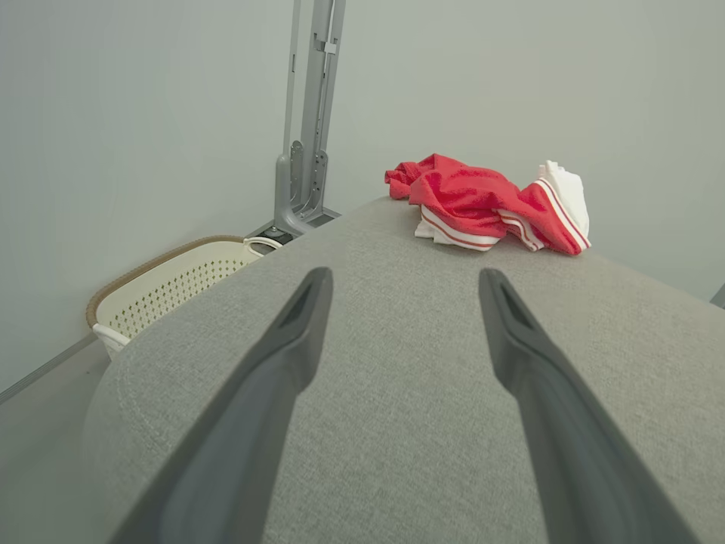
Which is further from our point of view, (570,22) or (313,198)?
(313,198)

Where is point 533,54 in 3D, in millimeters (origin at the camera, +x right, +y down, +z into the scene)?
(296, -377, 596)

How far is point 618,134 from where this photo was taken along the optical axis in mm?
590

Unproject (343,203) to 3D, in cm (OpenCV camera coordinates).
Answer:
(-4.4, -17.7, 95.7)

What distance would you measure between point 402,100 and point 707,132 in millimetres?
541

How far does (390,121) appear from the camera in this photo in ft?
2.578

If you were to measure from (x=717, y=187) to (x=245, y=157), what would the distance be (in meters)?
0.859

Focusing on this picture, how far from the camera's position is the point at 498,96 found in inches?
25.81

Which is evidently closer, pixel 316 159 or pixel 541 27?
pixel 541 27

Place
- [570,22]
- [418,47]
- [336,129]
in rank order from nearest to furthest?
[570,22]
[418,47]
[336,129]

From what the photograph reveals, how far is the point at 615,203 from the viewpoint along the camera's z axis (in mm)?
644

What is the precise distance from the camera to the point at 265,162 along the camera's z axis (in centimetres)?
80.7

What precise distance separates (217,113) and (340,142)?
30.7 cm

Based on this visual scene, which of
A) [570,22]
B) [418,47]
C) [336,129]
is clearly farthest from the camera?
[336,129]

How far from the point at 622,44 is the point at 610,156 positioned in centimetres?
18.1

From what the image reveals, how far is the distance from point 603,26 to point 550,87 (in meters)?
0.114

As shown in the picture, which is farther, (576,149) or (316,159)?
(316,159)

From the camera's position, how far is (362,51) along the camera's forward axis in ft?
2.436

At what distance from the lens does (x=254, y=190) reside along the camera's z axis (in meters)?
0.810

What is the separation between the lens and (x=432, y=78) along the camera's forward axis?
27.52 inches

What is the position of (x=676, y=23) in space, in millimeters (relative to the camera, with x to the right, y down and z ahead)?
(473, -378, 485)

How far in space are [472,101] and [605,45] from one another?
0.232m

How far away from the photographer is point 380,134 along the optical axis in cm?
81.5
